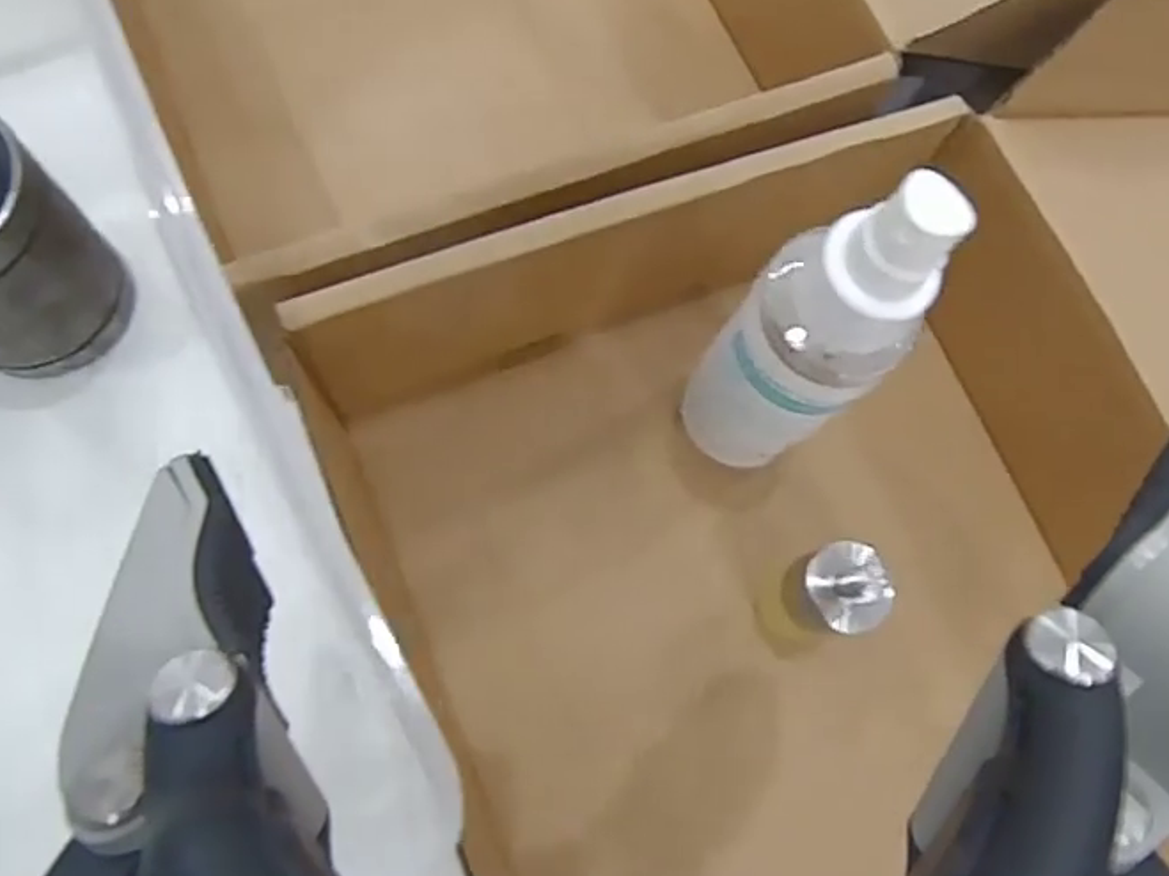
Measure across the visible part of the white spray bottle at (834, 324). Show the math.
Physical size: about 3.8 cm
Edge pixels: (770, 260), (886, 375)
Size in pixels = sqrt((886 - 770)^2 + (375 - 260)^2) = 163 px
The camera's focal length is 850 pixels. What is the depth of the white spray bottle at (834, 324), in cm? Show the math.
Depth = focal length * physical size / size in pixels = 850 * 3.8 / 163 = 19.8 cm
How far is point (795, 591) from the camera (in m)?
0.242
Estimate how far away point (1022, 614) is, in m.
0.285
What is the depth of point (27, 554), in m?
0.242
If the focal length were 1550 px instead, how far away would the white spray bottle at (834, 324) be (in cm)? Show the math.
Depth = focal length * physical size / size in pixels = 1550 * 3.8 / 163 = 36.1 cm
